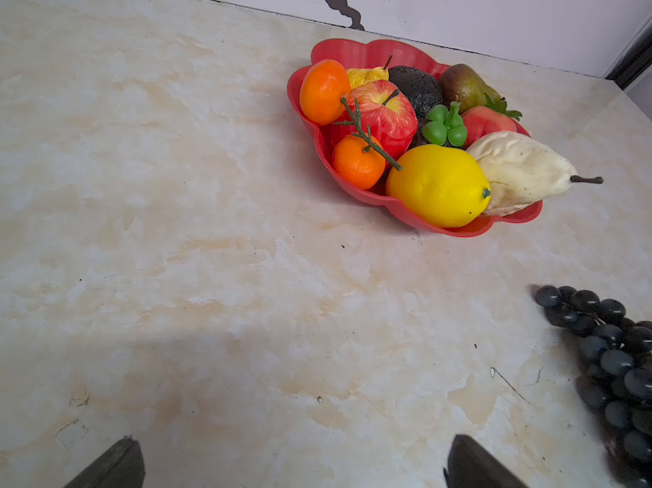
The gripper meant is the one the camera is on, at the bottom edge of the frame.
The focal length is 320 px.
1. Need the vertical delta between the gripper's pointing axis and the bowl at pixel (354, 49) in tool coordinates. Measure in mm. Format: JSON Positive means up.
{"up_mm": 135}
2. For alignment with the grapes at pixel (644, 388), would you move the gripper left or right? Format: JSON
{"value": "right"}
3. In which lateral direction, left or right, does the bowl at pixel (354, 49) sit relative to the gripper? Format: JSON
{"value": "right"}
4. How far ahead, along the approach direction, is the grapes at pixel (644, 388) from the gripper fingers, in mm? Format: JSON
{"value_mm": 108}
